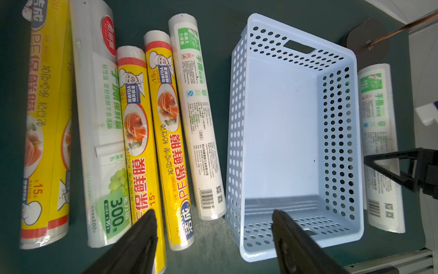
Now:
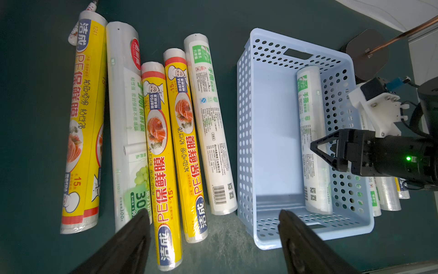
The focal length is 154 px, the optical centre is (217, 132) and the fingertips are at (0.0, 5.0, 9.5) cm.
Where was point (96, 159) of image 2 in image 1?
[62, 161]
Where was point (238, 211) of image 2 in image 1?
[226, 216]
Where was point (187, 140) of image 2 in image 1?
[172, 139]
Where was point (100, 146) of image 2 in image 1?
[67, 145]
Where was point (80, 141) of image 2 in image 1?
[39, 142]
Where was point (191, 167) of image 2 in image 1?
[176, 169]
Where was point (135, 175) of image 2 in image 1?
[109, 180]
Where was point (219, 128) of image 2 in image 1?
[208, 125]
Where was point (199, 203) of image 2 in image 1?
[185, 208]
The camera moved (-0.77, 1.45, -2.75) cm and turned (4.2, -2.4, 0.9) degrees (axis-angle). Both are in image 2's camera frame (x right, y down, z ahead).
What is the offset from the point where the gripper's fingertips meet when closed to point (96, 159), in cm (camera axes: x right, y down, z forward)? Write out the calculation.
Same point in image 1: (62, 161)
Lens distortion: small
With the camera's turn undone = (62, 161) rotated by (-4.2, 2.4, -0.9) degrees = (73, 174)
Shift in x = 73 - 96 = -23 px
Pixels from centre = 73 - 217 = -144 px
Depth = (focal length · move right - pixels from centre · move ahead) / shift = (154 · (-0.77) - (-144) · (-2.75)) / (-23) = (-118.58 - 396) / (-23) = -514.58 / (-23) = 22.4 cm
Right of the camera ≈ -17.7 cm
Down from the camera ≈ 3.7 cm
From the fingertips = (right, down, depth) - fingertips = (-17.7, 3.7, 22.4) - (0.0, 5.0, 9.5) = (-17.7, -1.3, 12.9) cm
Between the fingers? no
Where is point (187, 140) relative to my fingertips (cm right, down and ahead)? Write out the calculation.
Same point in image 1: (172, 139)
Lens distortion: small
With the camera's turn undone = (172, 139) rotated by (-4.2, 2.4, -0.9) degrees = (179, 151)
Shift in y = 151 - 140 = 11 px
Pixels from centre = 151 - 132 = 19 px
Depth = (focal length · move down - pixels from centre · move ahead) / shift = (154 · 1.45 - 19 · (-2.75)) / 11 = (223.3 - (-52.25)) / 11 = 275.55 / 11 = 25.1 cm
Right of the camera = (x - centre x) · depth / focal length = (187 - 217) · 25.1 / 154 = -4.9 cm
Down from the camera = (y - centre y) · depth / focal length = (140 - 132) · 25.1 / 154 = 1.3 cm
From the fingertips = (right, down, depth) - fingertips = (-4.9, 1.3, 25.1) - (0.0, 5.0, 9.5) = (-4.9, -3.7, 15.6) cm
Between the fingers? no
